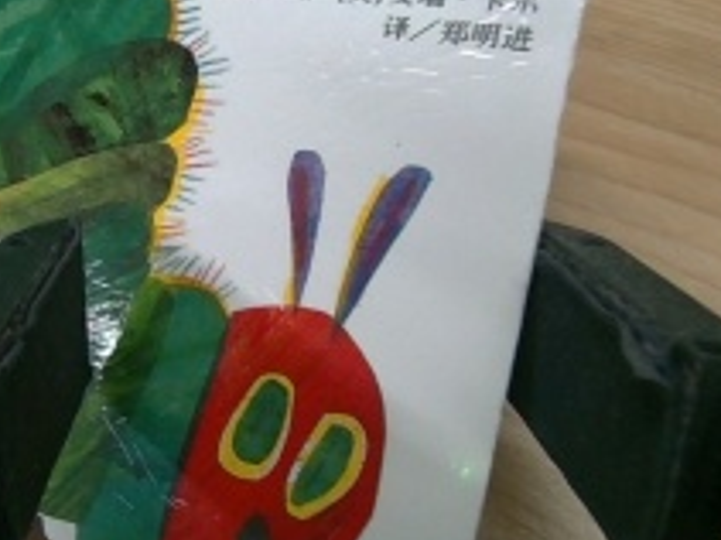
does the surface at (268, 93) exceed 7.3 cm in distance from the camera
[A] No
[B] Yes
B
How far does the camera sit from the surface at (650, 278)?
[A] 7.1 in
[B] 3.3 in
B
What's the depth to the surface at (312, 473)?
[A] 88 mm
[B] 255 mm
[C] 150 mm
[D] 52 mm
A
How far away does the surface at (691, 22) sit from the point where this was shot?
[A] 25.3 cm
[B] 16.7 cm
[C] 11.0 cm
B
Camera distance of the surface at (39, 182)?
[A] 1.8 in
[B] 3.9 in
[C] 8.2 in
B
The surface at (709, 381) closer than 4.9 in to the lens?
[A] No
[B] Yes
B
